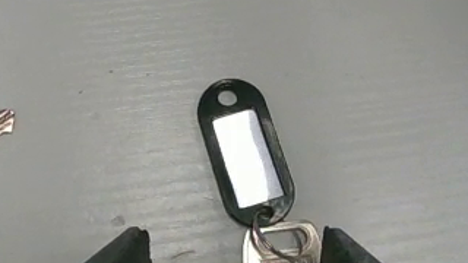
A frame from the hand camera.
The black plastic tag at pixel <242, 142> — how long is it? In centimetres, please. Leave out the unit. 4.7
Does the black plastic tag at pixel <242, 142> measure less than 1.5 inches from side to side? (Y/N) Y
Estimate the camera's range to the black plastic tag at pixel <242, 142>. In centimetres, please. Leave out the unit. 17.9
